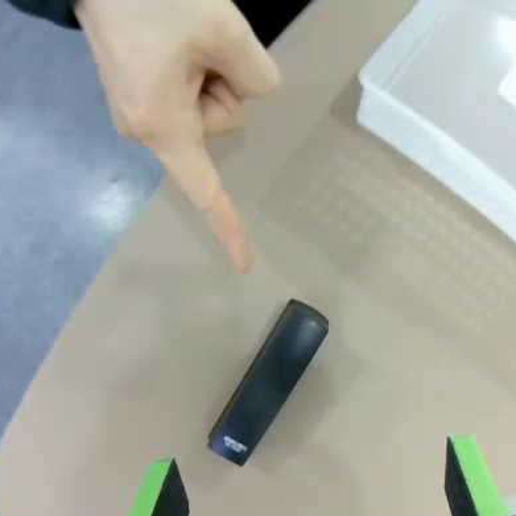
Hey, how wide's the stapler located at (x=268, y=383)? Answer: 3.0 centimeters
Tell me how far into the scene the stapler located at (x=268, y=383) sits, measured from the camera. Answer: 29.7 centimeters
